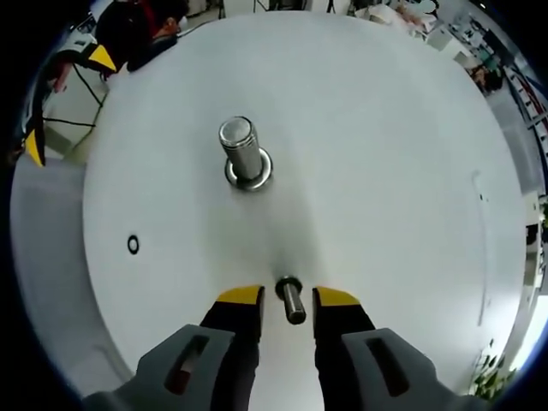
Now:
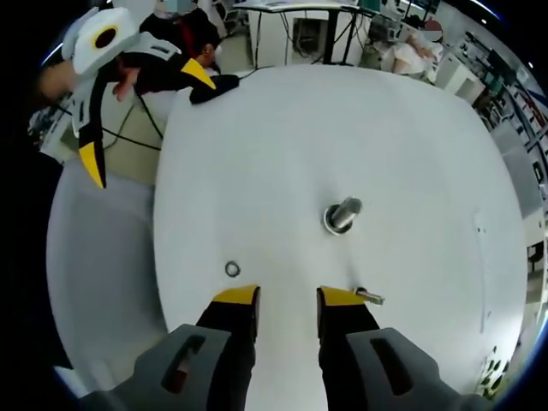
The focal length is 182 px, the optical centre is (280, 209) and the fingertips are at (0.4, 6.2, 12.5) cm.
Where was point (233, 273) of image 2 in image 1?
[134, 249]
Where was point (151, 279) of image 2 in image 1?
[83, 263]
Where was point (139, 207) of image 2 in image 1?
[74, 188]
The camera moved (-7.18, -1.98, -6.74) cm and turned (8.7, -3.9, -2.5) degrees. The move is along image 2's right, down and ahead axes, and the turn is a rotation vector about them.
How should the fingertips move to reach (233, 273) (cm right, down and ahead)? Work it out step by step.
Same point in image 1: (134, 249)
Lens distortion: too large to triangulate
Depth by eye ≈ 19.9 cm
Right of the camera ≈ -5.5 cm
Down from the camera ≈ 7.6 cm
Offset = (right, down, depth) - fingertips = (-5.5, 7.6, 19.9) - (0.4, 6.2, 12.5) = (-5.9, 1.4, 7.4) cm
Between the fingers? no
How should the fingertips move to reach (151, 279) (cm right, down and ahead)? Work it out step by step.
Same point in image 1: (83, 263)
Lens distortion: too large to triangulate
Depth by eye ≈ 19.8 cm
Right of the camera ≈ -18.4 cm
Down from the camera ≈ 10.1 cm
Offset = (right, down, depth) - fingertips = (-18.4, 10.1, 19.8) - (0.4, 6.2, 12.5) = (-18.8, 3.9, 7.3) cm
Between the fingers? no
